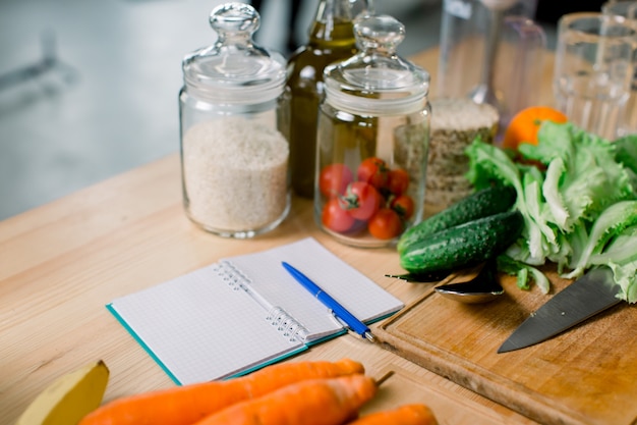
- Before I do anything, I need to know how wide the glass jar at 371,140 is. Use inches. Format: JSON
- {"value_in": 4.0}
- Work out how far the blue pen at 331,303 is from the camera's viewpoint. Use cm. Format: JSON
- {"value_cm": 102.4}
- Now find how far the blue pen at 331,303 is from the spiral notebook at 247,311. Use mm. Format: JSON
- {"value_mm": 71}
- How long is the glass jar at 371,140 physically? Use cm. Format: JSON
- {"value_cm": 21.3}
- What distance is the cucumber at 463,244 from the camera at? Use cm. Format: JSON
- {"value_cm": 105.5}
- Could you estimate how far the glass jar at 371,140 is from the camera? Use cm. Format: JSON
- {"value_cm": 112.1}
